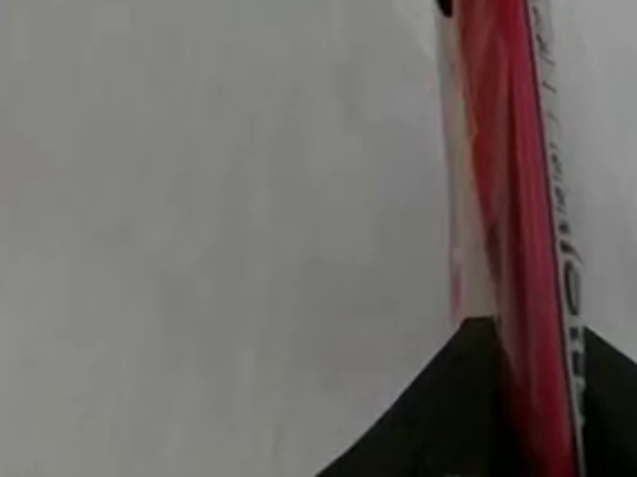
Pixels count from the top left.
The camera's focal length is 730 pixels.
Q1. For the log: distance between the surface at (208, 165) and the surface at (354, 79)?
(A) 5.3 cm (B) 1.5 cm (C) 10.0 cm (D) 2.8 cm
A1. A

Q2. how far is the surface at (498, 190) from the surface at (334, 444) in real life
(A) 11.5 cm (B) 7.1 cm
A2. A

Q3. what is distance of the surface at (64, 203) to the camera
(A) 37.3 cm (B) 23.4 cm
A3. B

